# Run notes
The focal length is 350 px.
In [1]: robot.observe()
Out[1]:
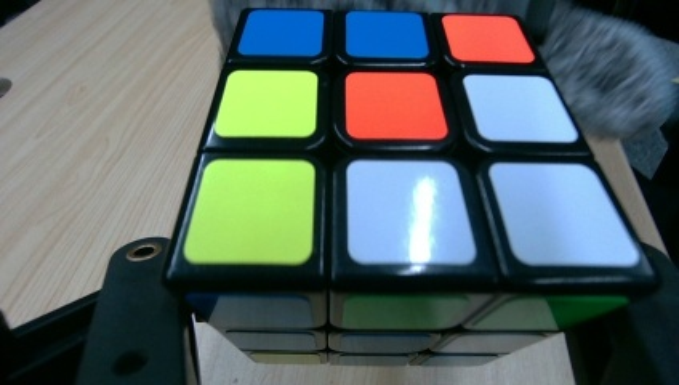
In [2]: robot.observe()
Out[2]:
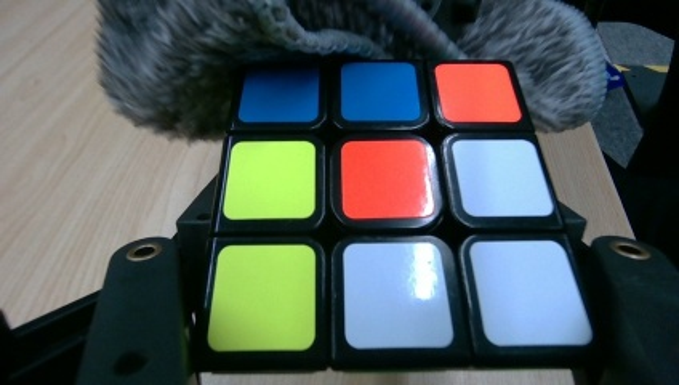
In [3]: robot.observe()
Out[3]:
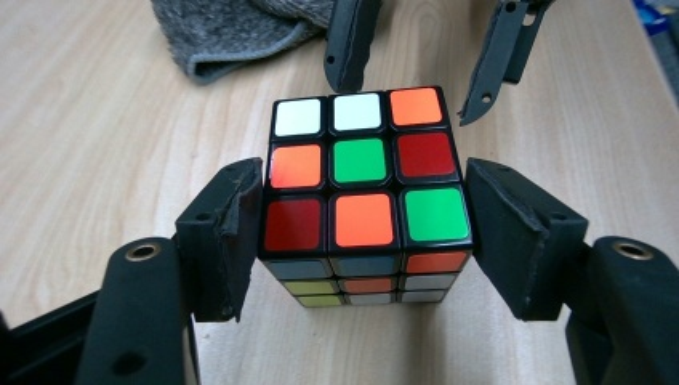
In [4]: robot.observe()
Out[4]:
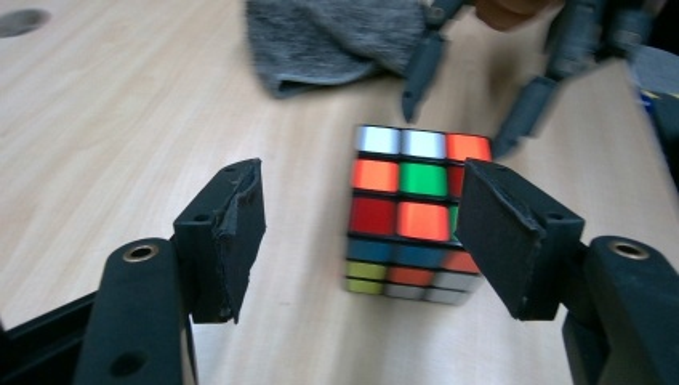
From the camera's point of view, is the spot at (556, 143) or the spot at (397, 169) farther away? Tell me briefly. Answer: The spot at (556, 143), I'd say.
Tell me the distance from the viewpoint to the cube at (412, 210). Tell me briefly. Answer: Approximately 5.2 inches.
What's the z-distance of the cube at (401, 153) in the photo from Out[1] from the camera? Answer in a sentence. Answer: That's 2.5 inches.
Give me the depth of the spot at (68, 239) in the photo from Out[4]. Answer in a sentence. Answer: The depth is 7.3 inches.
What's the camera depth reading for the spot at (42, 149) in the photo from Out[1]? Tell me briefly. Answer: Close to 10.3 inches.
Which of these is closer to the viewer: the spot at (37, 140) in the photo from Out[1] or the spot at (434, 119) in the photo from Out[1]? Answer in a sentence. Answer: The spot at (434, 119) in the photo from Out[1] is the nearer one.
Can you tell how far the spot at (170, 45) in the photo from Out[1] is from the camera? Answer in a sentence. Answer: I'd estimate 13.4 inches.
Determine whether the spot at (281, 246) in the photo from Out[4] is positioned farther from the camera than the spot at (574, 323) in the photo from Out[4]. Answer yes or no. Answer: yes
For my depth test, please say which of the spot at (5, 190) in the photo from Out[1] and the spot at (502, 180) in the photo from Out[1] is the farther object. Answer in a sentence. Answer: The spot at (5, 190) in the photo from Out[1] is deeper.
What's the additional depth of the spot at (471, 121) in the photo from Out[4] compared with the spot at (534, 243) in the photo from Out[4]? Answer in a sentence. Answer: My estimate is 6.5 inches.
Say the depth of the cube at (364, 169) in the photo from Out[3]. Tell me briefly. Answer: Depth: 3.6 inches.
